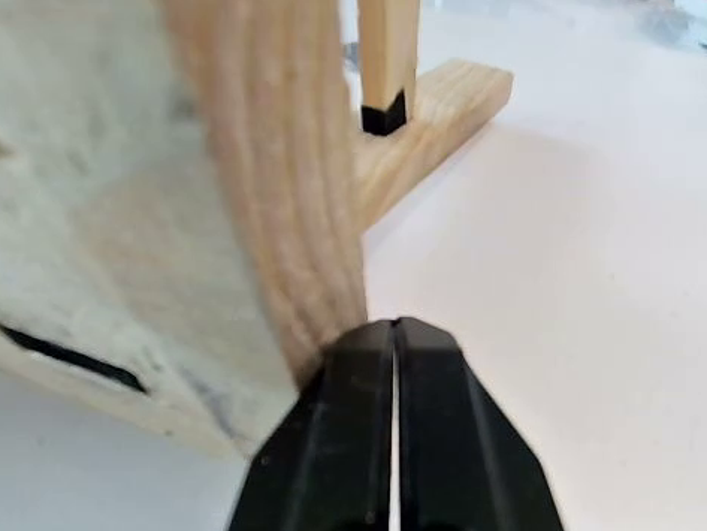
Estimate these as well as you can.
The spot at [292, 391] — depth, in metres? 0.079 m.
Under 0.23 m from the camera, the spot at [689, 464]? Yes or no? Yes.
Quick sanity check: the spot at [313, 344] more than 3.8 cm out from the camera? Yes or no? Yes.
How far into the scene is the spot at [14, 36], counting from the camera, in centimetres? 5.8 cm.
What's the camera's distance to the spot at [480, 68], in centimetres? 27.2 cm.
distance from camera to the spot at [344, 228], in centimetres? 8.2 cm.
